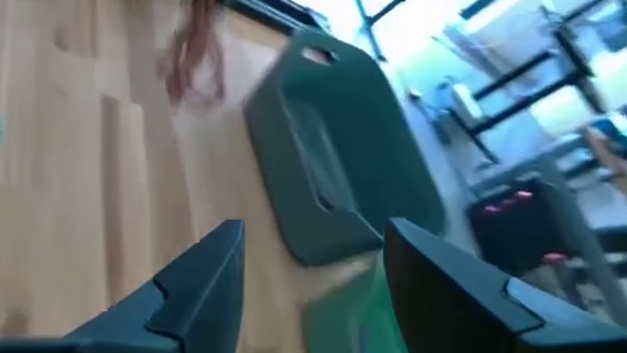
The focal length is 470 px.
<question>By how much does the camera's distance to the point at (478, 200) exceed its distance to the point at (0, 267)?</question>
<answer>My estimate is 2.73 m.</answer>
<question>Any idea how far the point at (152, 32) is from the point at (621, 30)?</question>
<answer>Roughly 3.32 m in a straight line.</answer>
<question>distance camera the point at (505, 50)</question>
<answer>It's about 4.04 m away.</answer>
